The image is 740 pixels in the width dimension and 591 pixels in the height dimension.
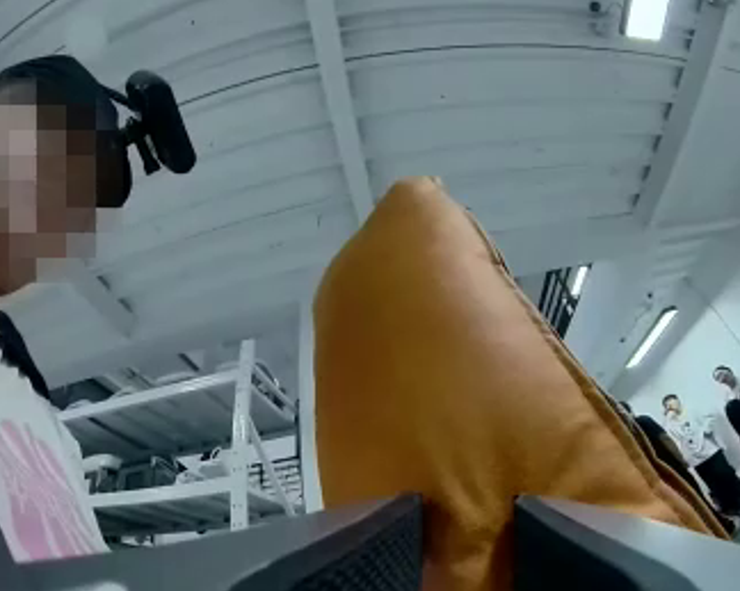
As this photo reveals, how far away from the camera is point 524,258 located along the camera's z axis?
7.042ft

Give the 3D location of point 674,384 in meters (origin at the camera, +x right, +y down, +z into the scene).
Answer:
(3.711, 1.085, 3.090)

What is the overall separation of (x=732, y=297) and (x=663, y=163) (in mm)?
1832

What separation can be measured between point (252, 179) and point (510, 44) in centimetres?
149.3

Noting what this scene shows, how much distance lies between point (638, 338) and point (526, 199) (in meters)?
3.03

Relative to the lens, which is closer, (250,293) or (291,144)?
(291,144)

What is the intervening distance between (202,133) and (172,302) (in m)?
1.31

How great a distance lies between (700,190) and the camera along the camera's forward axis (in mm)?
1905

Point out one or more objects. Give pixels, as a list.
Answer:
- fabric (444, 441)

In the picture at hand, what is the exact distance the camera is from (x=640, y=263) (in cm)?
248.9

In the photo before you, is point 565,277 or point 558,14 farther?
point 565,277

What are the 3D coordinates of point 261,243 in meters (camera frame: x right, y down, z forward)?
(-0.683, -0.328, 2.226)

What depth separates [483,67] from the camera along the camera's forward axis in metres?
1.50

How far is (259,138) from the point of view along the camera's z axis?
174.9 cm

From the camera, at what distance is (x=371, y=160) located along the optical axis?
6.151 feet

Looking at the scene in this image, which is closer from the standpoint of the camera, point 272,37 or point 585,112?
point 272,37

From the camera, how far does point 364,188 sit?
176.7 centimetres

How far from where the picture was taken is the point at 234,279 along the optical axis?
2422 millimetres
